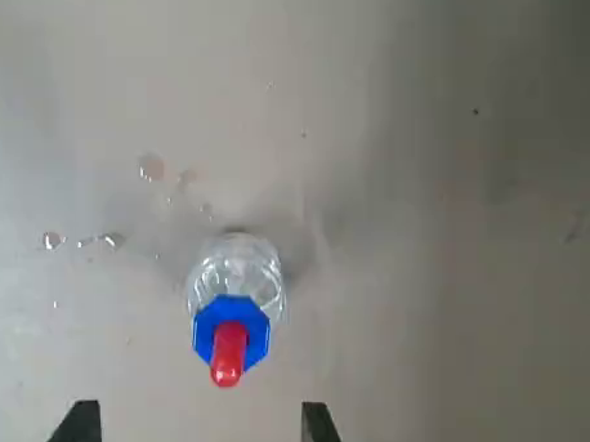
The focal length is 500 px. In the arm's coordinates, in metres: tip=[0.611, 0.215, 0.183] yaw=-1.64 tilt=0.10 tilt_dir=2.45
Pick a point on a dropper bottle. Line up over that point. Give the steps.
Dropper bottle: pixel (233, 293)
Spot straight below the gripper: (218, 349)
Offset right in the image ≈ 0.004 m
Offset up in the image ≈ 0.013 m
Image right, in the arm's axes = (cos(yaw), sin(yaw)) = (cos(-1.64), sin(-1.64)) = (-0.069, -0.998)
Image up, in the arm's axes = (-sin(yaw), cos(yaw)) = (0.998, -0.069)
Move = offset right * image right + offset up * image up = 0.004 * (-0.069, -0.998) + 0.013 * (0.998, -0.069) = (0.013, -0.005) m
Target = tip + move = (0.611, 0.215) + (0.013, -0.005) = (0.624, 0.210) m
Distance to move = sqrt(0.013^2 + (-0.005)^2) = 0.014 m
Lined up before moving (within 0.02 m)? 0.014 < 0.02, so yes
